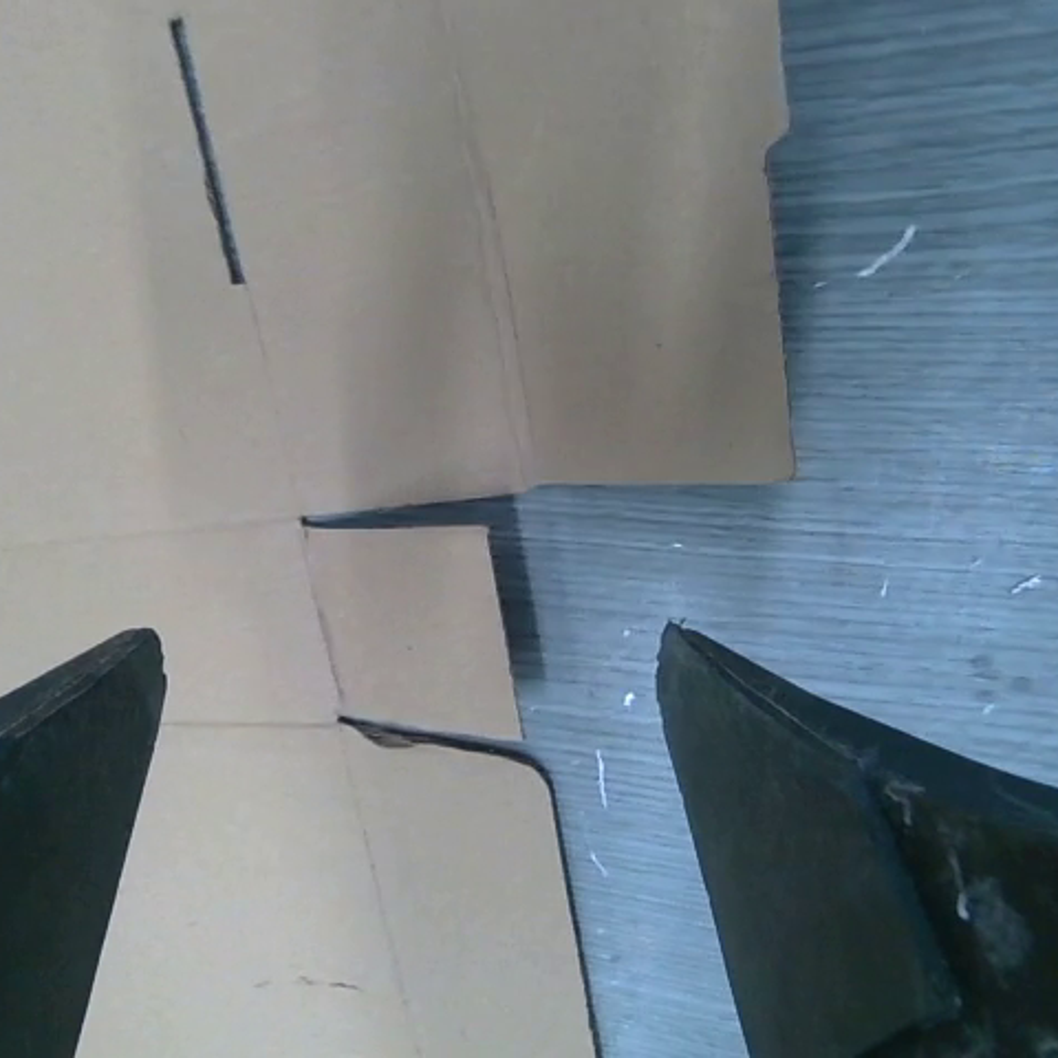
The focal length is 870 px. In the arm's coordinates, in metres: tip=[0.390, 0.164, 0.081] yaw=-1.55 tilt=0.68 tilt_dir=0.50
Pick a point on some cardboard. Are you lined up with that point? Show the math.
Cardboard: at (45, 386)
Going straight down, the gripper lands at: (506, 536)
Offset right in the picture ≈ -0.137 m
Offset up in the picture ≈ 0.033 m
Picture right, in the arm's axes = (cos(yaw), sin(yaw)) = (cos(-1.55), sin(-1.55)) = (0.021, -1.000)
Picture up, in the arm's axes = (-sin(yaw), cos(yaw)) = (1.000, 0.021)
Move = offset right · picture right + offset up · picture up = -0.137 · (0.021, -1.000) + 0.033 · (1.000, 0.021) = (0.030, 0.138) m
Target = tip + move = (0.390, 0.164) + (0.030, 0.138) = (0.420, 0.302) m
Distance to move = √(0.030² + 0.138²) = 0.141 m
Lined up (within 0.02 m)? 0.141 ≥ 0.02, so no
